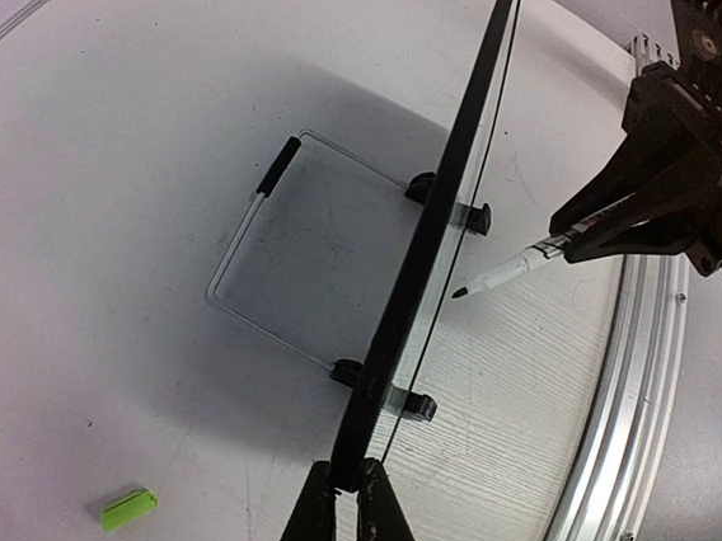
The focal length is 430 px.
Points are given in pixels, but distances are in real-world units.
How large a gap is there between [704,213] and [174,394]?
321 millimetres

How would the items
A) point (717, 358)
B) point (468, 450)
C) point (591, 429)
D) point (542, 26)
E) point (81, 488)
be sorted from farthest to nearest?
point (542, 26) → point (717, 358) → point (591, 429) → point (468, 450) → point (81, 488)

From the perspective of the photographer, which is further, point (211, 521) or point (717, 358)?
point (717, 358)

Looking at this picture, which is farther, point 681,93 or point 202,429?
point 202,429

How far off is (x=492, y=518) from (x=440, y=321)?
154 mm

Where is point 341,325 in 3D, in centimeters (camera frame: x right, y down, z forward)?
(-1.4, 3.8, 29.8)

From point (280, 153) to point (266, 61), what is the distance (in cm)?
11.4

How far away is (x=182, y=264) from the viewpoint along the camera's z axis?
0.288 metres

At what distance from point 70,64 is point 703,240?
519 mm

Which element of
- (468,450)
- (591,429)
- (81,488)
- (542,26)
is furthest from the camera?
(542,26)

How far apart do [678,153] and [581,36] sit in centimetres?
49.6

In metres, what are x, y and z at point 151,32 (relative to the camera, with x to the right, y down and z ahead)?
(-0.211, -0.239, 0.356)

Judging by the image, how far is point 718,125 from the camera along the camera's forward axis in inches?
5.74

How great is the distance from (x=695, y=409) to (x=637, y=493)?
12.1 cm

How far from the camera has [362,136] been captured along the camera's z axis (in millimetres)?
359

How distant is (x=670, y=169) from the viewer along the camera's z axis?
15.1 centimetres

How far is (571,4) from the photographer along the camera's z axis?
557 millimetres

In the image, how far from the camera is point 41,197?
27.7cm

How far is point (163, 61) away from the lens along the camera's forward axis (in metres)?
0.346

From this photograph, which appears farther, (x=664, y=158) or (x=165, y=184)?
(x=165, y=184)

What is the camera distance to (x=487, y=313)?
12.82 inches

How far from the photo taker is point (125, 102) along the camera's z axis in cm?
32.3

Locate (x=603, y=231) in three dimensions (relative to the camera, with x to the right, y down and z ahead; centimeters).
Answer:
(10.4, -1.6, 16.5)
